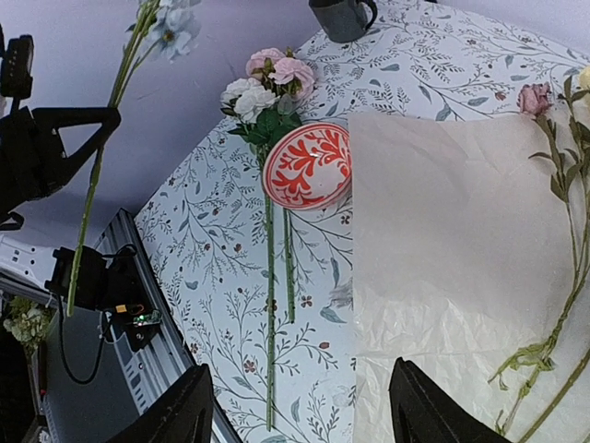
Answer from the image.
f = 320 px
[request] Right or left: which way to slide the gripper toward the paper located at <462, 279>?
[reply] Looks like right.
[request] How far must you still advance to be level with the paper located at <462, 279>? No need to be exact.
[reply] Around 0.15 m to go.
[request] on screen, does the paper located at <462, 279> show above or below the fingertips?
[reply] In the image, the paper located at <462, 279> is above the fingertips.
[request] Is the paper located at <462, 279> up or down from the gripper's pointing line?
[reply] Go down.
